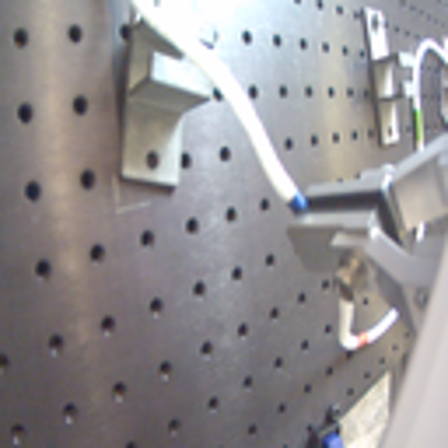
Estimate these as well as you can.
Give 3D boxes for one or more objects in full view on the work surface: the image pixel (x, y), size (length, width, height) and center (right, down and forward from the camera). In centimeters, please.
- gray metal bracket: [162, 85]; [5.3, 2.8, 2.8]; [-2.6, -4.0, 15.3] cm

